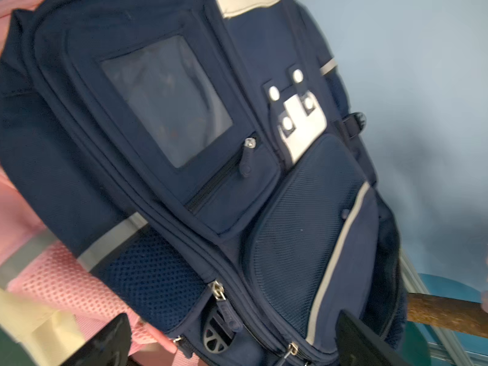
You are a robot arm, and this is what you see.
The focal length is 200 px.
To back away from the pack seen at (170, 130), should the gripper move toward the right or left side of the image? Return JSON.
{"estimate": "right"}
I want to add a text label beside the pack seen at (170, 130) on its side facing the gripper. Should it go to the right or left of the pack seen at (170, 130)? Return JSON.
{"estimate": "right"}
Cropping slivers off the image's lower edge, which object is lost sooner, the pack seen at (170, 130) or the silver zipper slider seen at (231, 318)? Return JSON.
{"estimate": "the silver zipper slider"}
